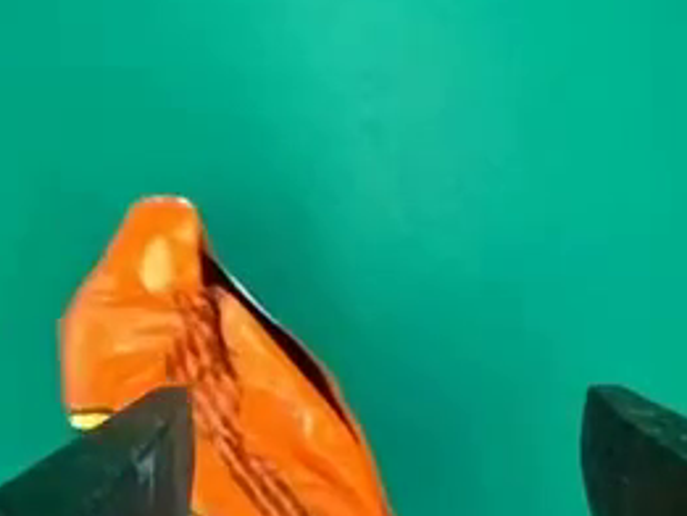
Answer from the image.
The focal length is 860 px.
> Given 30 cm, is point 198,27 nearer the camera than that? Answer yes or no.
yes
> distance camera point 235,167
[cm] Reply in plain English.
I'd estimate 14.5 cm.
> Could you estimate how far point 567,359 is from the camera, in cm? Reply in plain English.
About 15.3 cm from the camera.
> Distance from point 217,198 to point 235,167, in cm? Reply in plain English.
It comes to 0.6 cm.
